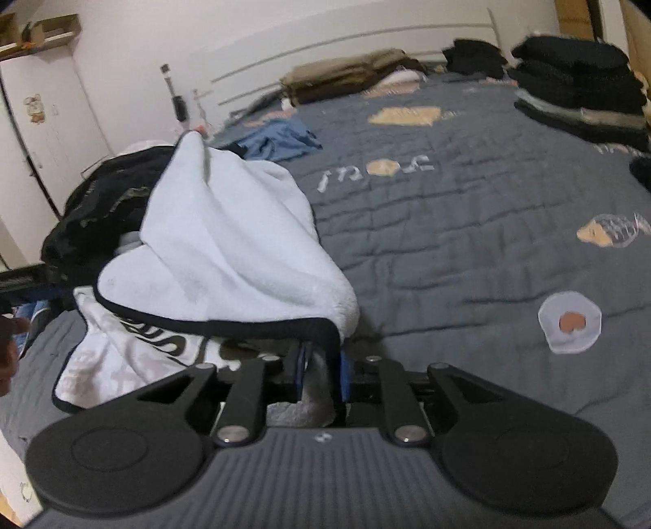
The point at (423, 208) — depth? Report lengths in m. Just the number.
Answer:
0.370
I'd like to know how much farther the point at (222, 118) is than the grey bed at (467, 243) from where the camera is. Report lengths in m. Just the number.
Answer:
1.387
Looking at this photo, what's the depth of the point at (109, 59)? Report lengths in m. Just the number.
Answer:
1.372
